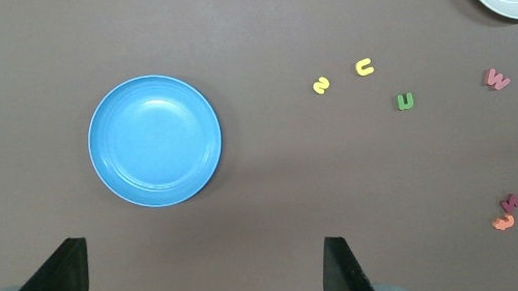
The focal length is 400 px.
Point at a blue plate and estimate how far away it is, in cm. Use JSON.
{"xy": [153, 131], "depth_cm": 61.5}
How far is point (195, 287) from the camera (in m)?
0.634
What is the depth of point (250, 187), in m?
0.627
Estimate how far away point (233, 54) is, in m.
0.617
